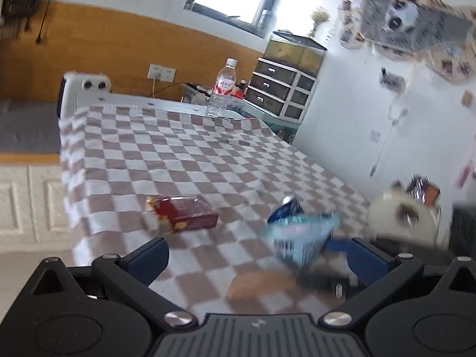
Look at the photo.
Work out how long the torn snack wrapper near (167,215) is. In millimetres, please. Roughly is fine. 102 mm.
